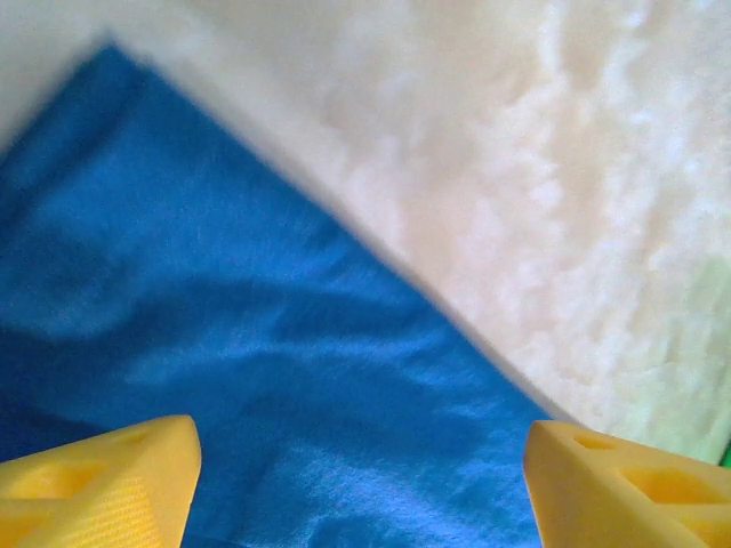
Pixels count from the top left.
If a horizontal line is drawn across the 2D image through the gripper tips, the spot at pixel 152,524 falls below it.
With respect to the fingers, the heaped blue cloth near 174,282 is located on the left.
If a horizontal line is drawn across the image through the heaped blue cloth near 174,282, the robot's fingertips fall below it.
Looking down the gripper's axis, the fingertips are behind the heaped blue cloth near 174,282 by 2.9 cm.
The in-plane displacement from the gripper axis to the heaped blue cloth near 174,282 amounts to 4.6 cm left and 2.2 cm up.
